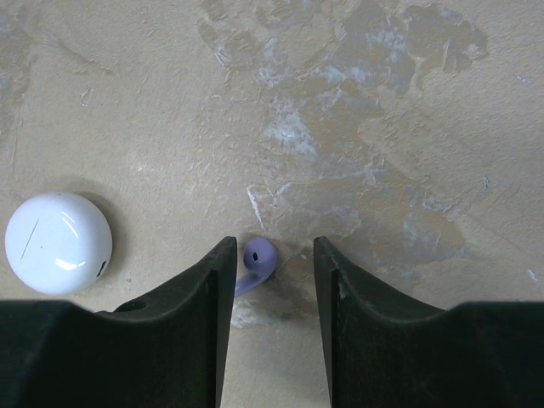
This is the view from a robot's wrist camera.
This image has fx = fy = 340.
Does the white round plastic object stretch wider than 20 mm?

yes

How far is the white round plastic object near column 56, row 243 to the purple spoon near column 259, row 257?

about 92 mm

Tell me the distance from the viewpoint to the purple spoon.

about 151 mm

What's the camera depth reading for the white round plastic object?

about 150 mm

